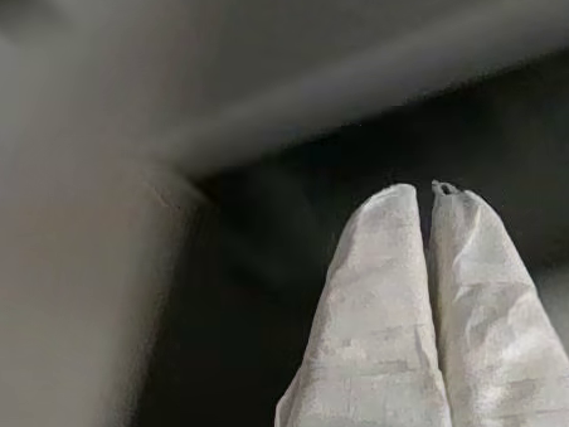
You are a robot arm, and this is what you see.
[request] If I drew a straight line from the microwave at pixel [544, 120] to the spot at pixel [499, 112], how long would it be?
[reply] Roughly 3.0 cm.
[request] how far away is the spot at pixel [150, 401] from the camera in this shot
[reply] Roughly 82.8 cm.
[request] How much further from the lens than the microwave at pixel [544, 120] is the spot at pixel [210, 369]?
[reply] Roughly 30.7 cm.
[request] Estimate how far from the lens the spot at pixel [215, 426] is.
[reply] Roughly 75.4 cm.
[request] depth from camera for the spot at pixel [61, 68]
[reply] Roughly 107.2 cm.
